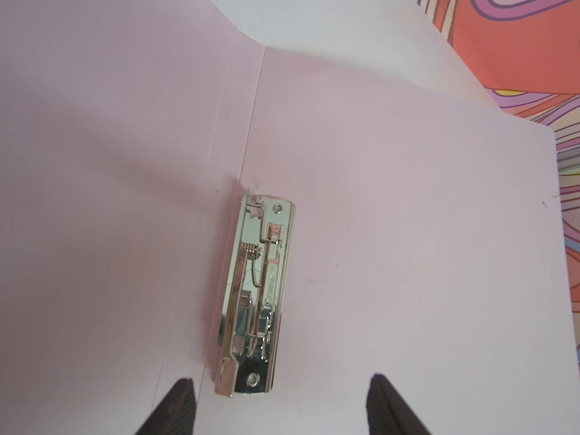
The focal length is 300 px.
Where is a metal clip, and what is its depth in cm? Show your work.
Location: (260, 248)
Endpoints: (225, 292), (281, 299)
Span in the image = √((281 − 225)² + (299 − 292)²) = 56 px
Real span ≈ 3.4 cm
Depth = focal length × real span ÷ span in the image = 300 × 3.4 ÷ 56 = 18.2 cm
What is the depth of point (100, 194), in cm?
13.8
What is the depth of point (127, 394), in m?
0.132
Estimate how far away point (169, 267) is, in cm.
15.1
